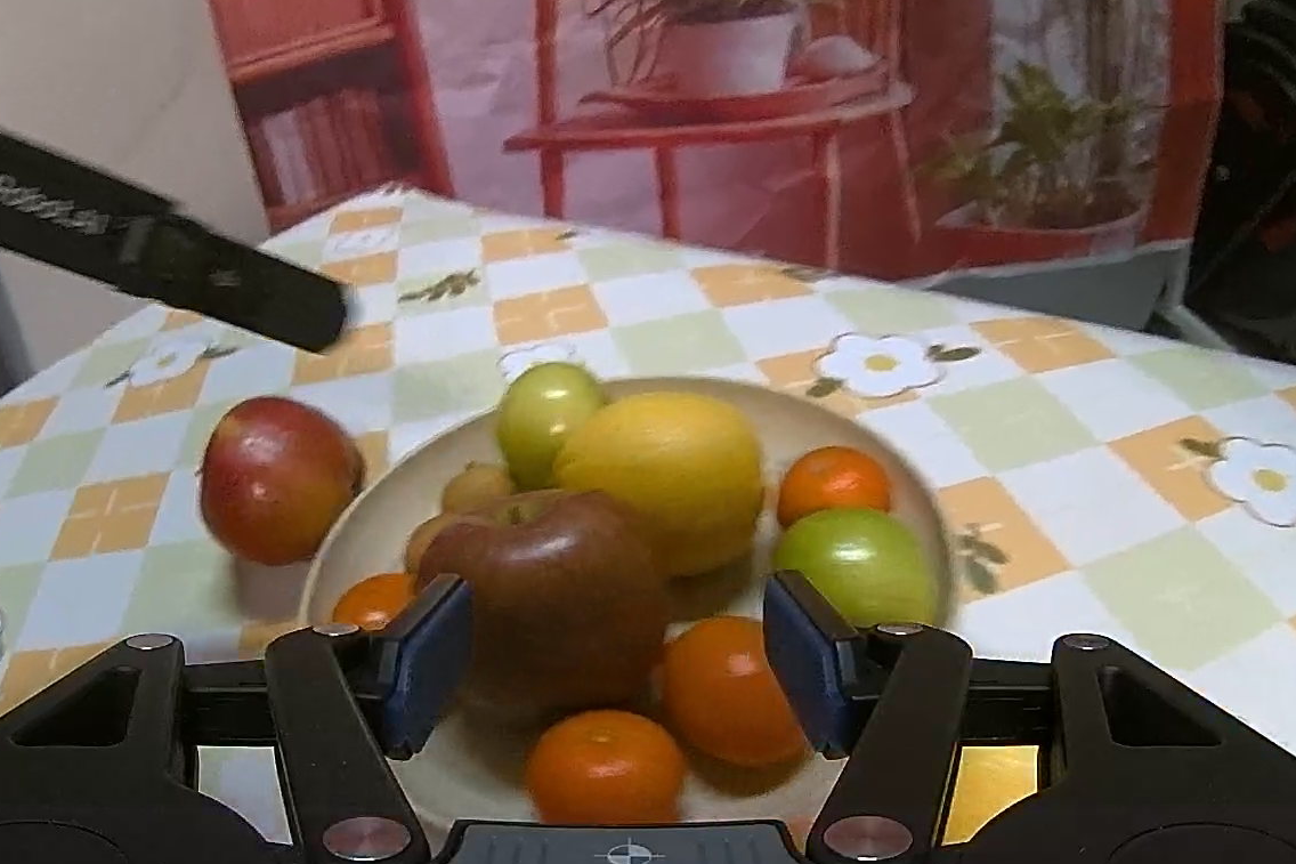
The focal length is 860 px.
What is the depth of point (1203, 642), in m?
0.211
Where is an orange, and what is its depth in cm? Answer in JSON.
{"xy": [604, 768], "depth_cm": 18.2}
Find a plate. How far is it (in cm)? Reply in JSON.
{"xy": [471, 768], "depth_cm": 21.6}
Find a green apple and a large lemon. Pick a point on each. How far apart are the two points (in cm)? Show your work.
Green apple: pixel (858, 557), depth ≈ 21.2 cm
Large lemon: pixel (680, 459), depth ≈ 24.0 cm
Gap across the image ≈ 5.0 cm
Depth gap = 24.0 - 21.2 = 2.8 cm
Straight-line distance = sqrt(gap across the image^2 + depth gap^2) = sqrt(5.0^2 + 2.8^2) = 5.7 cm
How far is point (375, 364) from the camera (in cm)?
42.7
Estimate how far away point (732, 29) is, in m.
0.846
